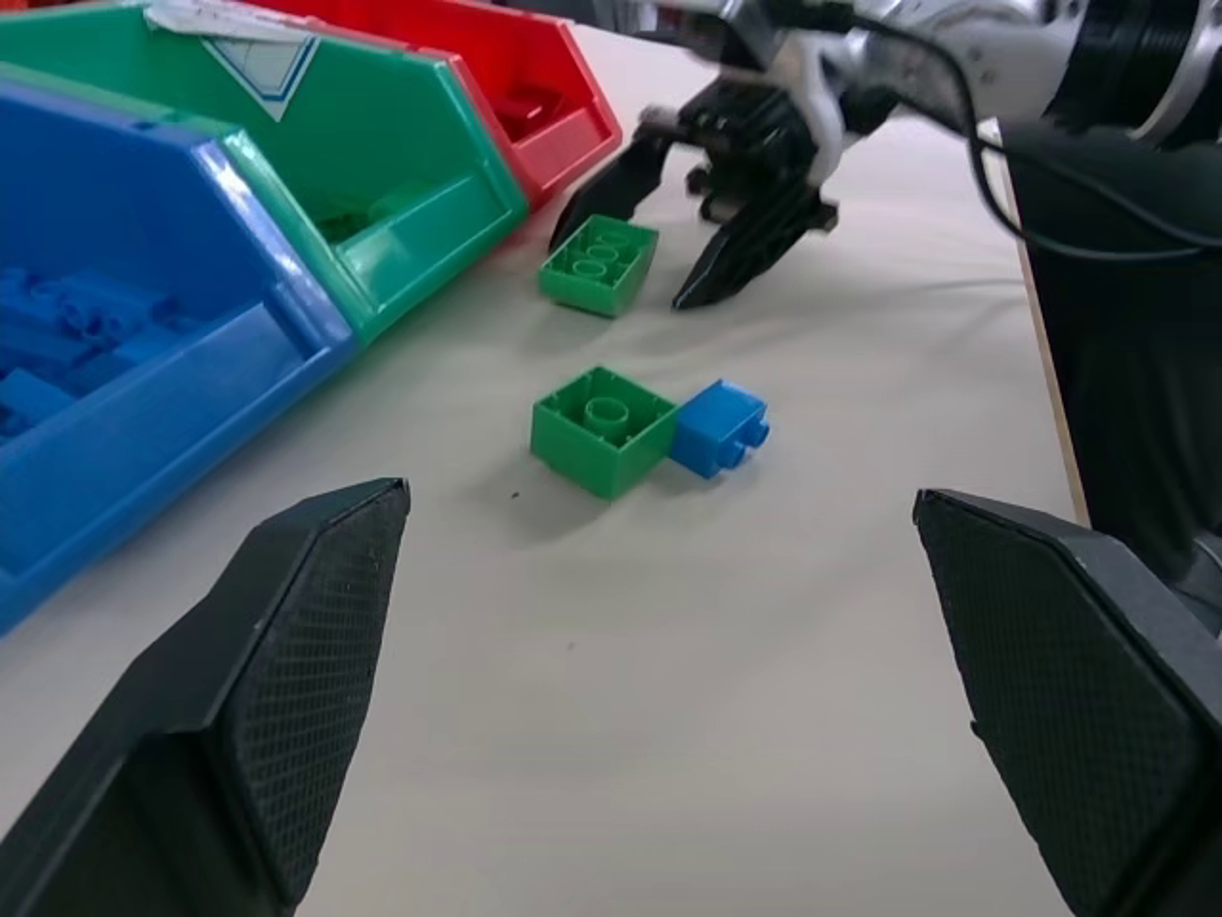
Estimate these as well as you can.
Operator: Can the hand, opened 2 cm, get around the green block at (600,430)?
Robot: nope
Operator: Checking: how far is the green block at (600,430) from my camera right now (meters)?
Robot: 0.222 m
